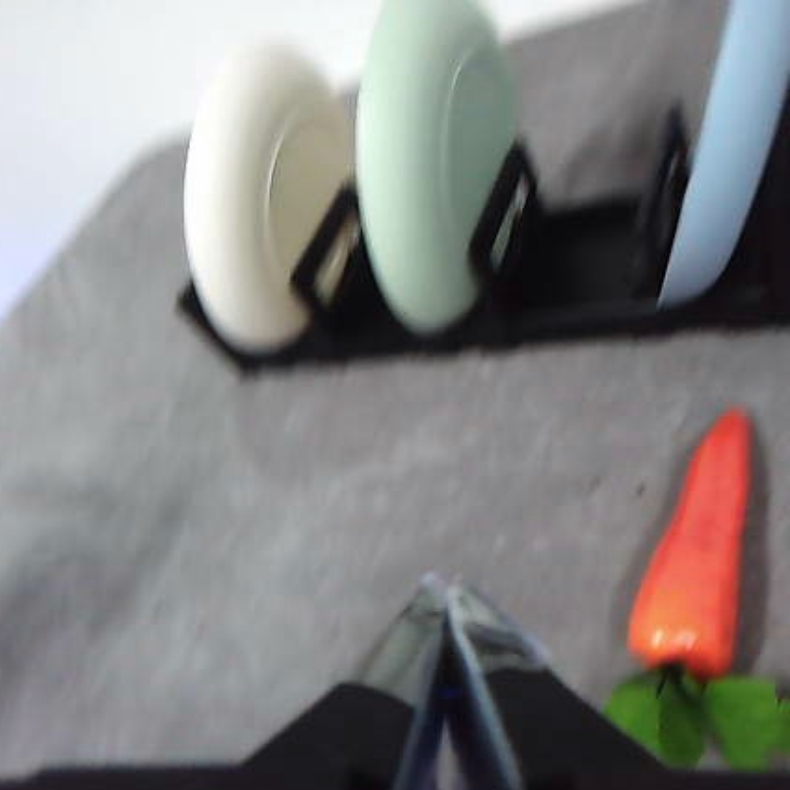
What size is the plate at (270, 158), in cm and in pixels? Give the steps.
Physical size: about 16.9 cm
Edge pixels: (217, 332), (300, 56)
Apparent size = sqrt((300 - 217)^2 + (332 - 56)^2) = 288 px
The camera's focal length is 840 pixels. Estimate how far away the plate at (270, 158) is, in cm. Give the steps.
Distance from the camera = focal length * physical size / apparent size = 840 * 16.9 / 288 = 49.3 cm
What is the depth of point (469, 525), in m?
0.445
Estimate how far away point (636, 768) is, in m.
0.077
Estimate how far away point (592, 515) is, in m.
0.413
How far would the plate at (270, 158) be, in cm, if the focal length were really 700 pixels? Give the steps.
Distance from the camera = focal length * physical size / apparent size = 700 * 16.9 / 288 = 41.1 cm
